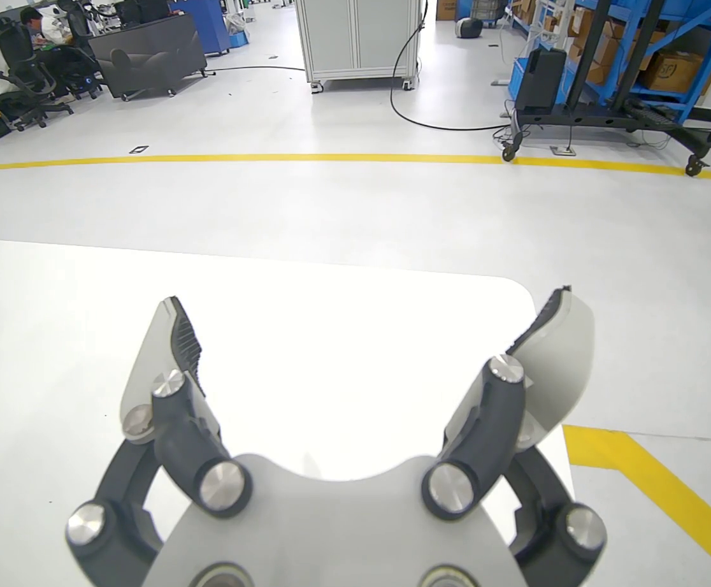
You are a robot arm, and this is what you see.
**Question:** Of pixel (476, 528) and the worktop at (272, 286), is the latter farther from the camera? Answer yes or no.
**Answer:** yes

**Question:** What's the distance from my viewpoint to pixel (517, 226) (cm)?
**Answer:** roughly 129.2 centimetres

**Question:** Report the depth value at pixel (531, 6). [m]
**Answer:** roughly 3.181 metres

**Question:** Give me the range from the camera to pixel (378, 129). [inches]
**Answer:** roughly 78.3 inches

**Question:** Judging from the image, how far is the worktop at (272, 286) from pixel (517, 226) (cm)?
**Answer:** roughly 124.7 centimetres

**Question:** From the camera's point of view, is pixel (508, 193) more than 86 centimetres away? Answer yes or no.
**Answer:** yes

